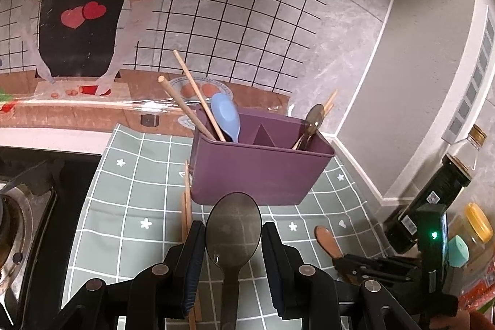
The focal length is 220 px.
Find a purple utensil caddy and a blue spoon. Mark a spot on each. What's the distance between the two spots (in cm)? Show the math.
Purple utensil caddy: at (260, 166), depth ≈ 26.8 cm
Blue spoon: at (224, 109), depth ≈ 28.2 cm
Difference across the image ≈ 8.6 cm
Depth difference = 28.2 - 26.8 = 1.4 cm
Straight-line distance = √(difference across the image² + depth difference²) = √(8.6² + 1.4²) = 8.7 cm
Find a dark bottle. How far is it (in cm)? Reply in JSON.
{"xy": [399, 230], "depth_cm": 30.9}
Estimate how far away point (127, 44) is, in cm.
28.4
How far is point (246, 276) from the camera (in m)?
0.233
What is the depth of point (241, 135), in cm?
31.9
